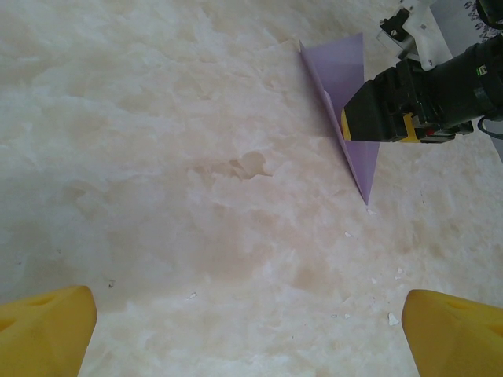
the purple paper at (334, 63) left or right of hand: right
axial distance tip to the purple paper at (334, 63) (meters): 0.342
